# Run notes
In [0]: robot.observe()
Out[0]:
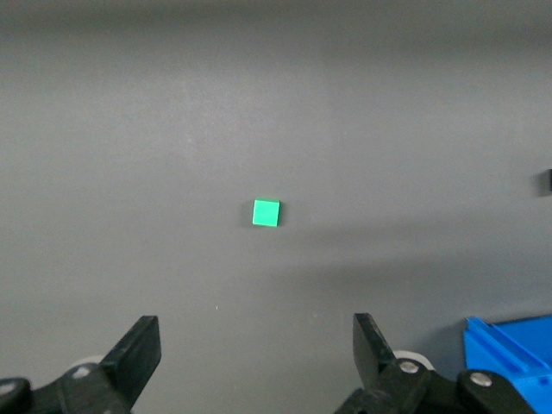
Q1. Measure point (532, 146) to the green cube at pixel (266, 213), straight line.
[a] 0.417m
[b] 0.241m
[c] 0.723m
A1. [a] 0.417m

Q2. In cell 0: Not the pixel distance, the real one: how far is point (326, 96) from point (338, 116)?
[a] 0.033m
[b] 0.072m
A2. [a] 0.033m

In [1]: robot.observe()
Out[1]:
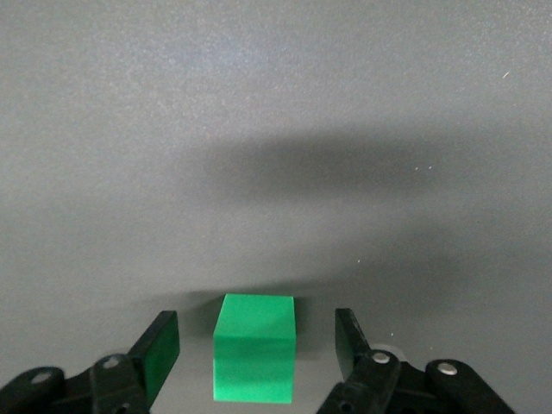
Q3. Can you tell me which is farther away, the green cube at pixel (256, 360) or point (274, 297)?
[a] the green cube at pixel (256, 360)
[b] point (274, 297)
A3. [b] point (274, 297)

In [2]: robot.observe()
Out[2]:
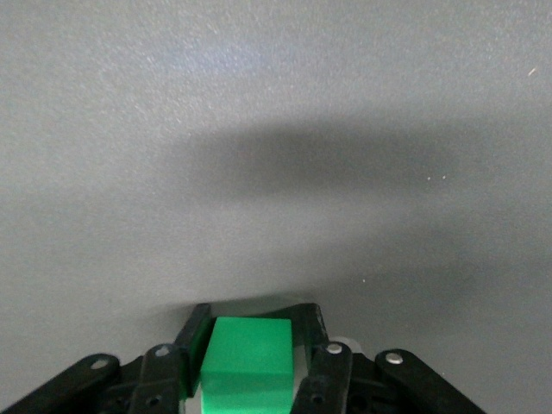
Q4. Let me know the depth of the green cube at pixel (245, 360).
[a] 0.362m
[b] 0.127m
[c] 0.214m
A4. [b] 0.127m

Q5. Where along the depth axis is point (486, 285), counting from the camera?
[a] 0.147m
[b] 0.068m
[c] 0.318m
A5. [a] 0.147m

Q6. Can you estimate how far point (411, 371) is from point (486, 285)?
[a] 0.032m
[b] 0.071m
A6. [b] 0.071m

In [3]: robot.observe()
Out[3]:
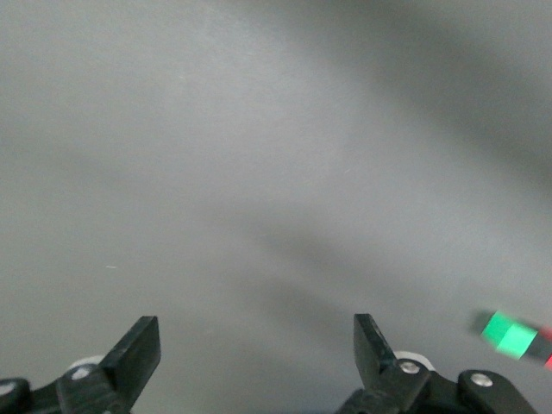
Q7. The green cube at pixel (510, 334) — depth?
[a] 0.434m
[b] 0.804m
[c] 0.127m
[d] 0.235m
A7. [a] 0.434m

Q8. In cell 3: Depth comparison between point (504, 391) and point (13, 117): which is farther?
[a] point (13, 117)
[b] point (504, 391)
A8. [a] point (13, 117)

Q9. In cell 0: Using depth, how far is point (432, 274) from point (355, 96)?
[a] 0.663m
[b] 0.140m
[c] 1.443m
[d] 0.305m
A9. [d] 0.305m

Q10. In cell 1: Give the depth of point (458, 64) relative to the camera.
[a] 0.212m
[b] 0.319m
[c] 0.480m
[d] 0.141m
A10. [d] 0.141m

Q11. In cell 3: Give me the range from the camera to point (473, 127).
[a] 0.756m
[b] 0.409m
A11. [b] 0.409m

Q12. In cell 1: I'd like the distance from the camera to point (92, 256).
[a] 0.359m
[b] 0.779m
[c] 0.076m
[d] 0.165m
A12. [d] 0.165m

